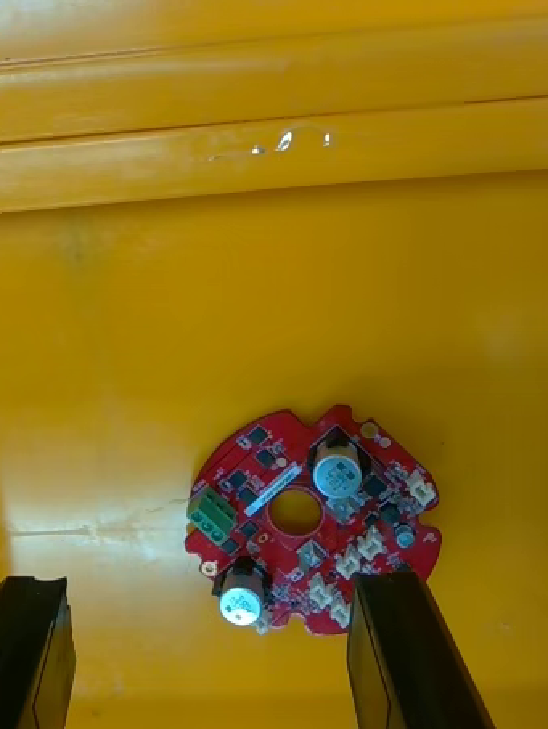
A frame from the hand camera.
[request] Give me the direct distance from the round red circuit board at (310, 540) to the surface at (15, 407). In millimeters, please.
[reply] 121
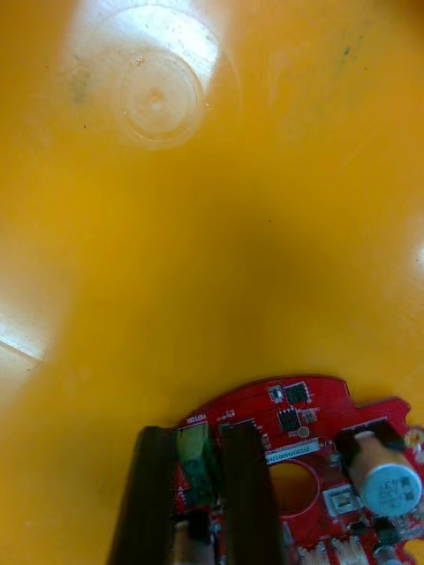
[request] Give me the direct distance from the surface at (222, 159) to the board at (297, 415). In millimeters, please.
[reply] 79
